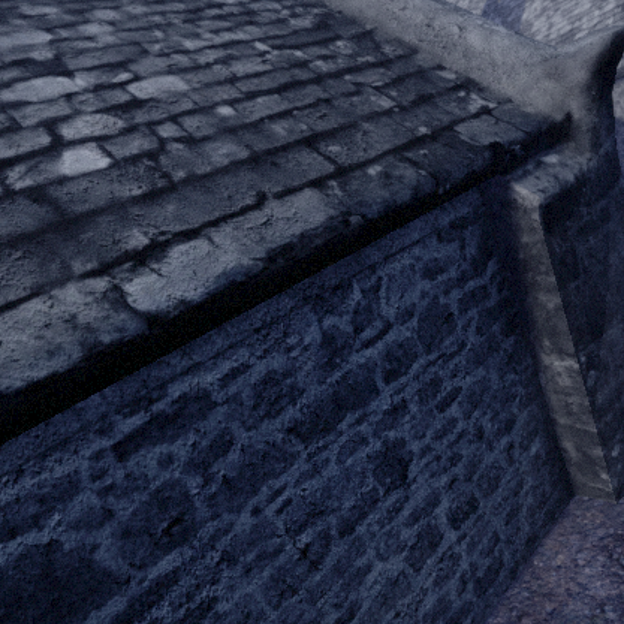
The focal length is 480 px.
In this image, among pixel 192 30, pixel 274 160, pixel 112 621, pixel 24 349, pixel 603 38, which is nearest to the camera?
pixel 24 349

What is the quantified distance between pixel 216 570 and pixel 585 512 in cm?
297

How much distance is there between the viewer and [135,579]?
79.4 inches

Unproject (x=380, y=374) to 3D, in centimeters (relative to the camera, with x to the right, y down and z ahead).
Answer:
(40, 36, 267)

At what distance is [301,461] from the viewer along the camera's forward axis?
2.41 m

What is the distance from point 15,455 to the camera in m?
1.85

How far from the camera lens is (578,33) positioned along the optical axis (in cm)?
1136

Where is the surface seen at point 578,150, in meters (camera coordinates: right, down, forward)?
(1.92, -1.16, 3.25)

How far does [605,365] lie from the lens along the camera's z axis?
332cm

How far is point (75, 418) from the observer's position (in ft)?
6.39

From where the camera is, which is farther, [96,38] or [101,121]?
[96,38]

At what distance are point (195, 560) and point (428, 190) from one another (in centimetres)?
216

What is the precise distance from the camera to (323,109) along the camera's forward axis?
3.08 m

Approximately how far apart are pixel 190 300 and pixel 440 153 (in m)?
1.78

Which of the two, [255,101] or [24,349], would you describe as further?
[255,101]

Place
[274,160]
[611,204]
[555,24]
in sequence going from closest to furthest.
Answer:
1. [274,160]
2. [611,204]
3. [555,24]

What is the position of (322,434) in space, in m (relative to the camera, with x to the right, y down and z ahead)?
(0.07, 0.64, 2.47)

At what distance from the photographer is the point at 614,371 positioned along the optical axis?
133 inches

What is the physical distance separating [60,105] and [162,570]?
243 centimetres

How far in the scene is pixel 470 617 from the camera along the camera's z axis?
121 inches

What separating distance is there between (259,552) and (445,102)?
3.06 m

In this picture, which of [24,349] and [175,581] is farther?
[175,581]

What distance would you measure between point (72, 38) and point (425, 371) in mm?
3105
